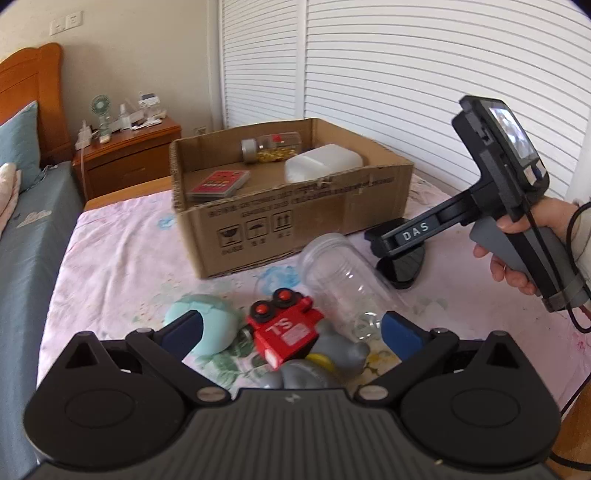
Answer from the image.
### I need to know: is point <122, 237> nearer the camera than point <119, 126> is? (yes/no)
yes

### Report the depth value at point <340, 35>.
0.553 m

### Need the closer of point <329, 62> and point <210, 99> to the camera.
point <329, 62>

